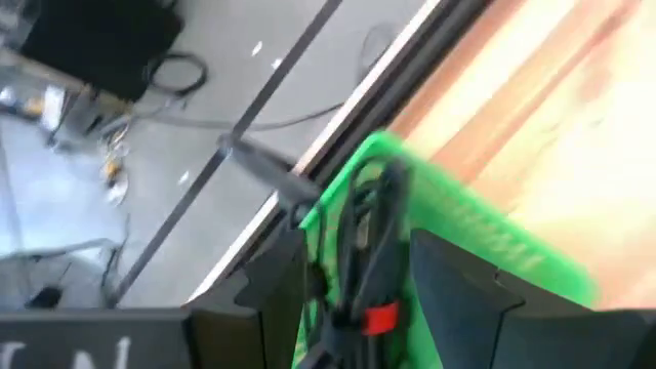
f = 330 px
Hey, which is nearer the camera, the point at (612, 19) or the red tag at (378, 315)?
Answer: The closer one is the red tag at (378, 315).
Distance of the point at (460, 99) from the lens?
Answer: The depth is 8.1in.
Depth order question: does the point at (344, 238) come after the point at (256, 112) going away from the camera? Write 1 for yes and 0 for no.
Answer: 0
